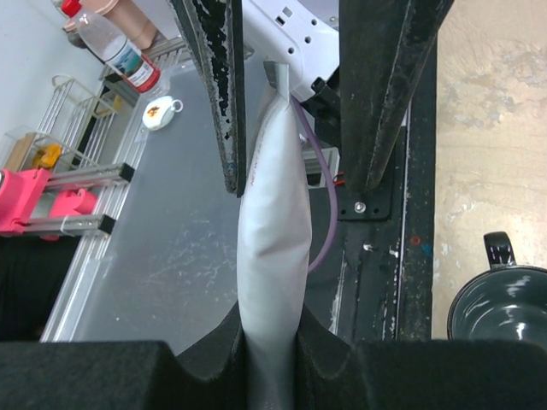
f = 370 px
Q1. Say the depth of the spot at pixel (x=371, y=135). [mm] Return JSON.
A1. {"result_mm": 92}

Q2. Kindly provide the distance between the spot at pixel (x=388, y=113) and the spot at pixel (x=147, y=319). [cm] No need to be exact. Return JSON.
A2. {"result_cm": 53}

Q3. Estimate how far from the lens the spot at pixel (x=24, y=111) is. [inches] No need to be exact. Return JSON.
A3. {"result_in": 91}

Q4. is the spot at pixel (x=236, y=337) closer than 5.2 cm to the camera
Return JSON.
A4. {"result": false}

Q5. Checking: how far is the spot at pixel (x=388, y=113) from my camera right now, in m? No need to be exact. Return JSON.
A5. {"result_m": 0.09}

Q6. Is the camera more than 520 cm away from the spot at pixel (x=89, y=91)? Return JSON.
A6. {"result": false}

